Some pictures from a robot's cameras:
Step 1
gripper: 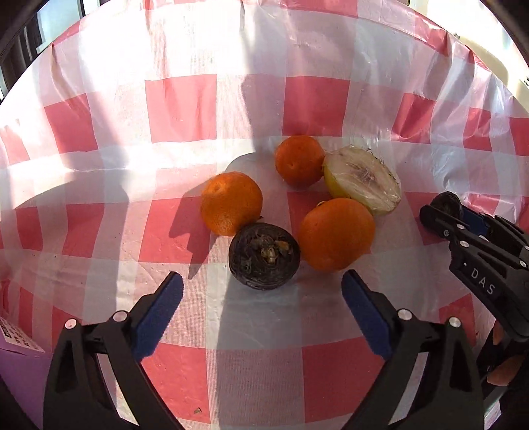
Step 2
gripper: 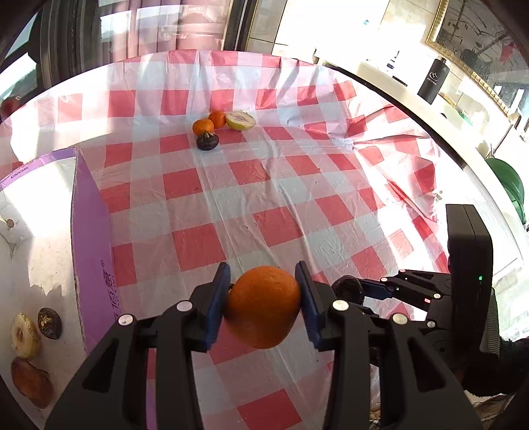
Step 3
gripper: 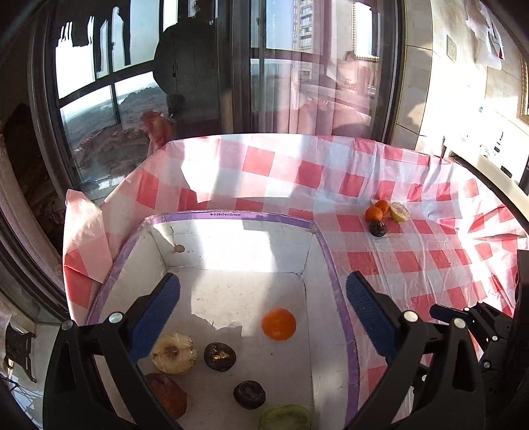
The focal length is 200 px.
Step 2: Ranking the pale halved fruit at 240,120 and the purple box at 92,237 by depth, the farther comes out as the pale halved fruit.
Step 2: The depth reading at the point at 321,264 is 10.5in.
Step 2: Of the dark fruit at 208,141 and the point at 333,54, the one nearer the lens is the dark fruit at 208,141.
